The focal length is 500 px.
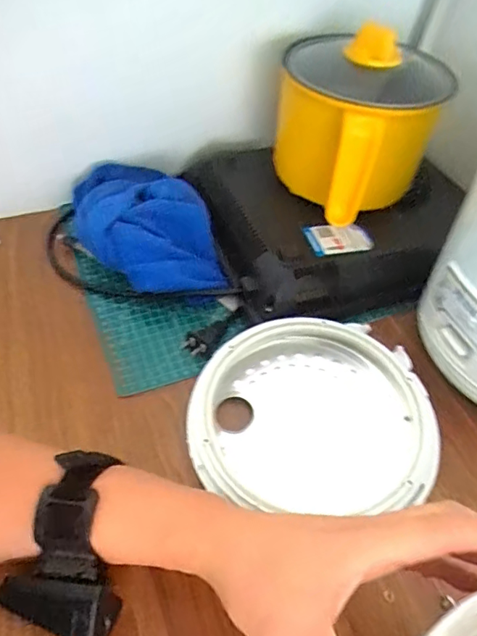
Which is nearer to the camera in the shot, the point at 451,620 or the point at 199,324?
the point at 451,620

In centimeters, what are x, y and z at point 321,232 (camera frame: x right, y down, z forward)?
(8.5, -8.7, 51.4)

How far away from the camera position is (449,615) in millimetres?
231

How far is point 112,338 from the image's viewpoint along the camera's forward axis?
489mm

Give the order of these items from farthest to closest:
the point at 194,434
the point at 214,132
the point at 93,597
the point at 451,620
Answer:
the point at 214,132, the point at 194,434, the point at 93,597, the point at 451,620

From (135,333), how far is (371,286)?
24.3 centimetres

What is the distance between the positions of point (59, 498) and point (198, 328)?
22.4cm

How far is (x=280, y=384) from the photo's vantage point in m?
0.449

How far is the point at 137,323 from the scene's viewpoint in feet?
1.621

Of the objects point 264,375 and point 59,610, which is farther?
point 264,375

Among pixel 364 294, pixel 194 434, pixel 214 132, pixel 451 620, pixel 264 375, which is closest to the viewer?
pixel 451 620

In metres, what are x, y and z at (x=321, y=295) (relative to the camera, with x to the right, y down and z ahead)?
(0.083, -0.023, 0.499)

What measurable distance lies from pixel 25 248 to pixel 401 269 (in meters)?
0.429

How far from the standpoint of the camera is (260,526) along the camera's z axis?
0.904ft

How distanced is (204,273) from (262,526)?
0.289 m

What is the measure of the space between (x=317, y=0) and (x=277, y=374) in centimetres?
37.3

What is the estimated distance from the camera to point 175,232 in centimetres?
51.7

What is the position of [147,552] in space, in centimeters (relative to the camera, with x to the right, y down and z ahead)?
(-5.3, 13.7, 29.3)

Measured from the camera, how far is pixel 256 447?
41.0 cm

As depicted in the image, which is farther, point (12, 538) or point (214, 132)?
point (214, 132)

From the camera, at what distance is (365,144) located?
44.8 cm

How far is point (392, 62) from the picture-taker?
1.551ft

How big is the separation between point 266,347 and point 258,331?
20mm
